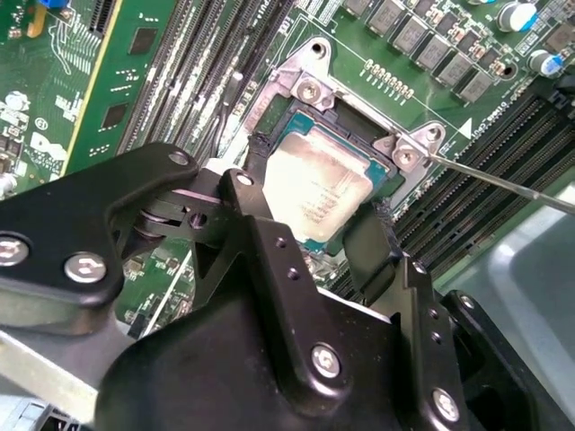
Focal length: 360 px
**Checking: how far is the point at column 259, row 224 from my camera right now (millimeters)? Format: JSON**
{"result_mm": 87}

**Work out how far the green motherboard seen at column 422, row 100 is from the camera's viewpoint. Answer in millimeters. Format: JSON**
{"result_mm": 135}

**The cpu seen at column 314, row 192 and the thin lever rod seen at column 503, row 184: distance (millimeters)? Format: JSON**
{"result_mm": 69}

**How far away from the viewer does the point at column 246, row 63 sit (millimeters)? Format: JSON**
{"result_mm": 131}

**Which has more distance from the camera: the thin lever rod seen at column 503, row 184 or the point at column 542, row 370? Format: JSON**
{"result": "point at column 542, row 370"}

